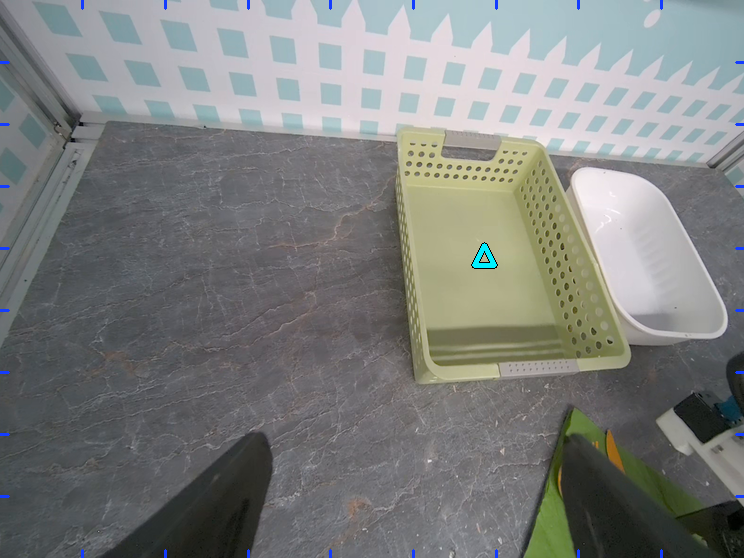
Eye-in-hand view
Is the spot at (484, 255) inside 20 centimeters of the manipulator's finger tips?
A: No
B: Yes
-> A
